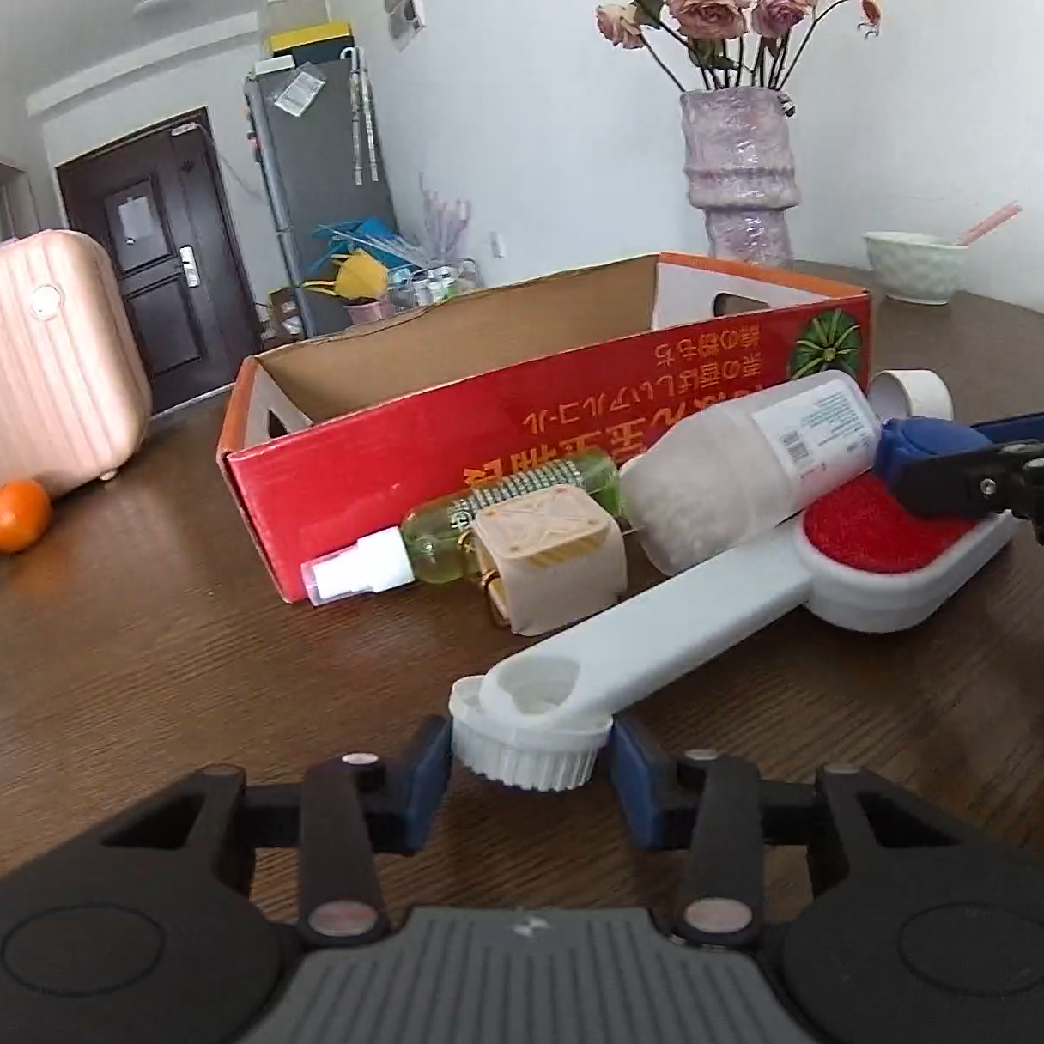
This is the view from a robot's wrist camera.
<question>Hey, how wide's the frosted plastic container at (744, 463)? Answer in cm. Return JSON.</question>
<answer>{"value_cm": 4.2}</answer>
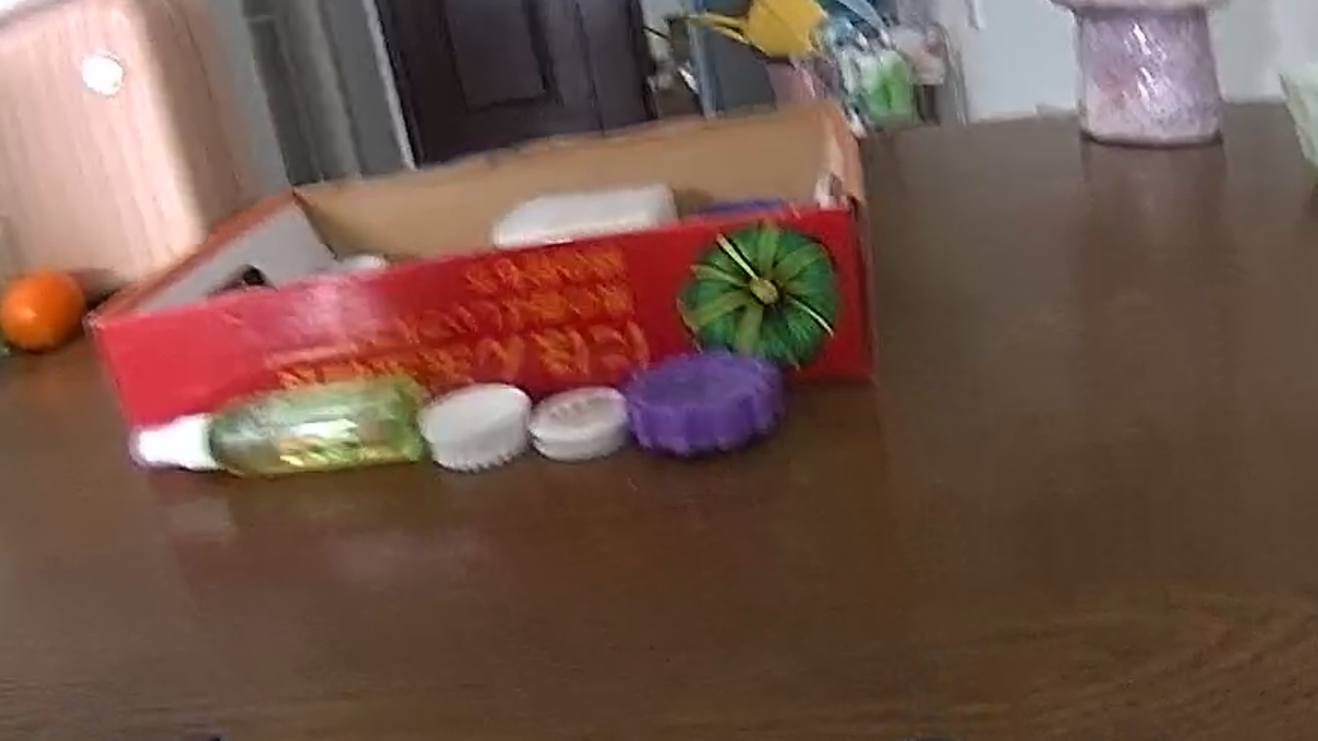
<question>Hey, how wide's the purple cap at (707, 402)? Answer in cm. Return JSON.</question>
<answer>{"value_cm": 5.4}</answer>
